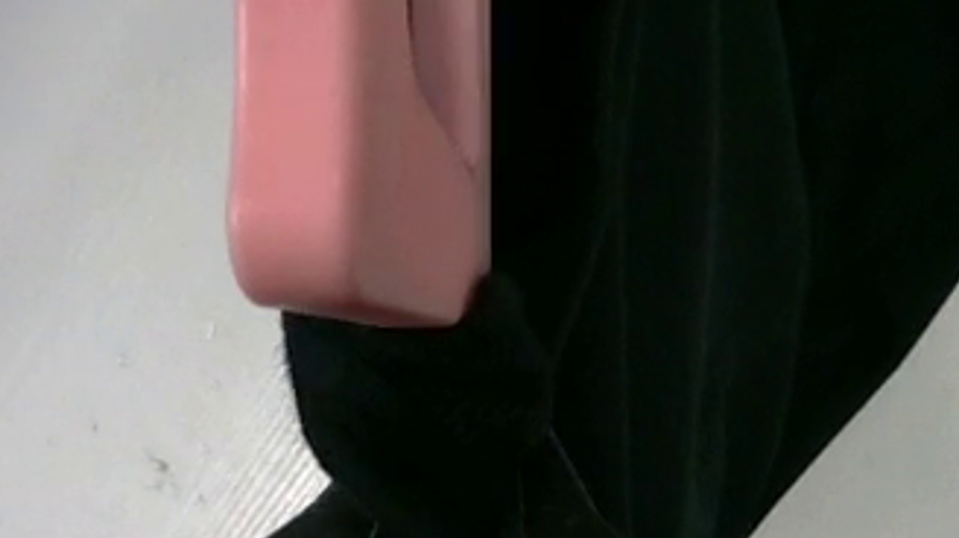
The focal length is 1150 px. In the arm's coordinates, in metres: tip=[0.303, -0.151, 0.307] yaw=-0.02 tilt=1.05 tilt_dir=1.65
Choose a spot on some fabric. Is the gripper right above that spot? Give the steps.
Fabric: at (837, 59)
Going straight down, the gripper lands at: (461, 442)
Gap right in the picture ~ 0.083 m
Gap up in the picture ~ 0.150 m
Picture right, in the arm's axes = (cos(yaw), sin(yaw)) = (cos(-0.02), sin(-0.02)) = (1.000, -0.020)
Picture up, in the arm's axes = (-sin(yaw), cos(yaw)) = (0.020, 1.000)
Move = gap right * picture right + gap up * picture up = 0.083 * (1.000, -0.020) + 0.150 * (0.020, 1.000) = (0.086, 0.148) m
Target = tip + move = (0.303, -0.151) + (0.086, 0.148) = (0.389, -0.003) m
Distance to move = sqrt(0.086**2 + 0.148**2) = 0.171 m
Lined up (within 0.02 m)? 0.171 >= 0.02, so no
